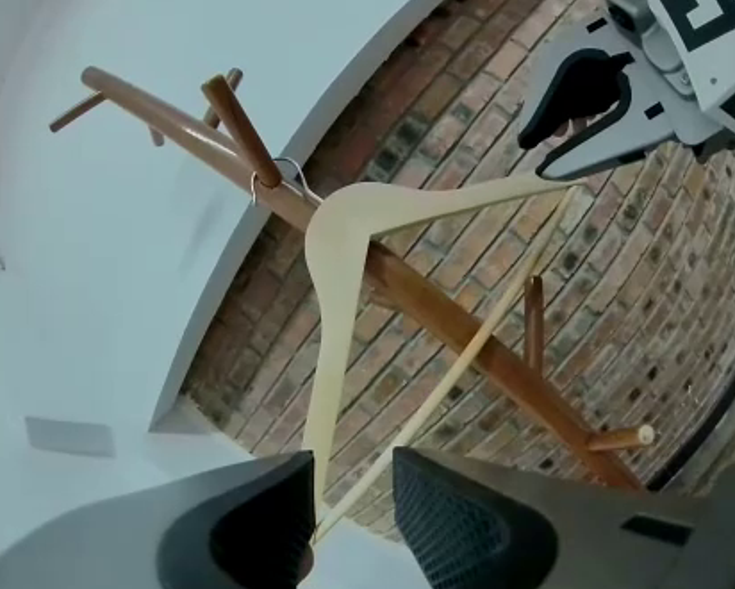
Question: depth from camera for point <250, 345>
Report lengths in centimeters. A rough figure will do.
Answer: 58 cm

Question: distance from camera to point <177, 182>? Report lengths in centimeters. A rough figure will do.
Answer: 39 cm

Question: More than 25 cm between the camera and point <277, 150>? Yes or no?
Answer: yes

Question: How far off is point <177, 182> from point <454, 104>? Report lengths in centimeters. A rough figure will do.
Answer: 52 cm

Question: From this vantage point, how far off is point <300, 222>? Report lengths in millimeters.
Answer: 215 mm

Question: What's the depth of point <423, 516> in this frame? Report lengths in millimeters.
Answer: 84 mm

